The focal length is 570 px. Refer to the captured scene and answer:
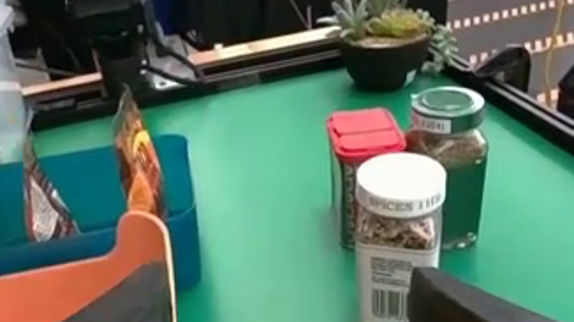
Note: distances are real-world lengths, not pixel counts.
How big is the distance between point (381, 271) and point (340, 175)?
0.339 feet

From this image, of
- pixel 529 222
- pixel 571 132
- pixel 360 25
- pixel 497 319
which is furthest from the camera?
pixel 360 25

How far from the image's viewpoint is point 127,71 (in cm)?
68.4

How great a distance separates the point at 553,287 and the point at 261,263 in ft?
0.64

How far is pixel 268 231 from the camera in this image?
0.46 metres

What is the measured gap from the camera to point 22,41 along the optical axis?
0.99 metres

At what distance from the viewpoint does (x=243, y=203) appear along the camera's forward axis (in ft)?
1.62

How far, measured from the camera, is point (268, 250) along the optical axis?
43.3cm

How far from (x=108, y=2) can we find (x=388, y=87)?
0.33 meters

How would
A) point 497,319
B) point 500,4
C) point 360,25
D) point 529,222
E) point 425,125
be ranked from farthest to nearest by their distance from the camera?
point 500,4
point 360,25
point 529,222
point 425,125
point 497,319

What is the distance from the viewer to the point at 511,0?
4.08m

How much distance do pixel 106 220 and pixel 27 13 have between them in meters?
0.67

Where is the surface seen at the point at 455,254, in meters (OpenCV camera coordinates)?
(0.118, 0.067, 0.413)

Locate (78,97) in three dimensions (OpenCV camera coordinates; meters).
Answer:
(-0.270, -0.082, 0.724)

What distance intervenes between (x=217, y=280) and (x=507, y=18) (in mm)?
3807

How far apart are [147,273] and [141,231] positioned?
244mm

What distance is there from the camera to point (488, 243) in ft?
1.38

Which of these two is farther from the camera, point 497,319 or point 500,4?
point 500,4

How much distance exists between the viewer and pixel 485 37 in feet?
11.51

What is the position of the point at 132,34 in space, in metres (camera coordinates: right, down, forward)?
(-0.182, -0.149, 0.669)

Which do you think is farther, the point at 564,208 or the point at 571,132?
the point at 571,132

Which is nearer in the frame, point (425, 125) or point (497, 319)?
point (497, 319)

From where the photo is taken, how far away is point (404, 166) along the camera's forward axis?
305 millimetres
